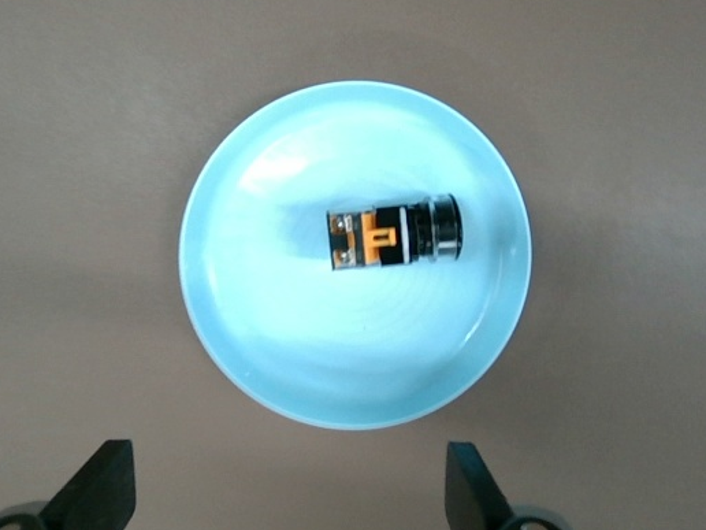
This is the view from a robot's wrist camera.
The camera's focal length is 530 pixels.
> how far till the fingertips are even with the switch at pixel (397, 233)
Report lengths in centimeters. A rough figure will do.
10 cm forward.
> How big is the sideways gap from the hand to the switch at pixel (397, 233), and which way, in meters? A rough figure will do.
0.05 m right, approximately.
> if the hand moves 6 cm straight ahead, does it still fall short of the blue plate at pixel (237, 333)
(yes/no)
Yes
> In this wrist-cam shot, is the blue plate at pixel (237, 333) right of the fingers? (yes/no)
No
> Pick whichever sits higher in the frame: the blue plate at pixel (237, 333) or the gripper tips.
The blue plate at pixel (237, 333) is higher in the frame.
